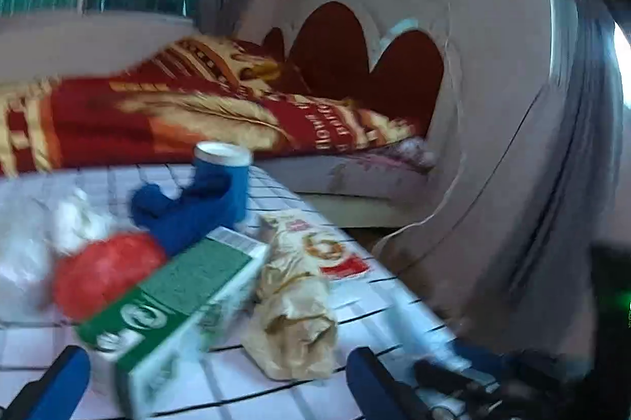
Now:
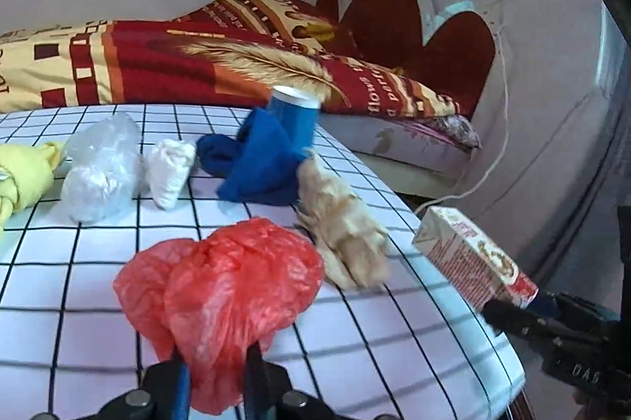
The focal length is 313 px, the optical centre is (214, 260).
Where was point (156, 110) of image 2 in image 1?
[90, 178]
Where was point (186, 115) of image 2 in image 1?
[122, 181]
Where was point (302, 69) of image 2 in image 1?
[244, 114]
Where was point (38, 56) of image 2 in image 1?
out of view
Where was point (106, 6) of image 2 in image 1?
[60, 58]
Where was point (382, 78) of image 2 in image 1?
[330, 112]
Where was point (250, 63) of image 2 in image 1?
[189, 116]
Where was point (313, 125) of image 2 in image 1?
[247, 182]
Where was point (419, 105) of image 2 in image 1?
[370, 135]
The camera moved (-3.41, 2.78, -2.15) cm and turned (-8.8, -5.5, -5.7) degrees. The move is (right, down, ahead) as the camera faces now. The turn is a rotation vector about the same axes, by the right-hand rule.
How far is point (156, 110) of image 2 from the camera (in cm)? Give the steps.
In image 1: (90, 178)
Lens distortion: too large to triangulate
Depth by eye ≈ 43.1 cm
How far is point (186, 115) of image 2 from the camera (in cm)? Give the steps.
In image 1: (122, 181)
Lens distortion: too large to triangulate
Depth by eye ≈ 42.5 cm
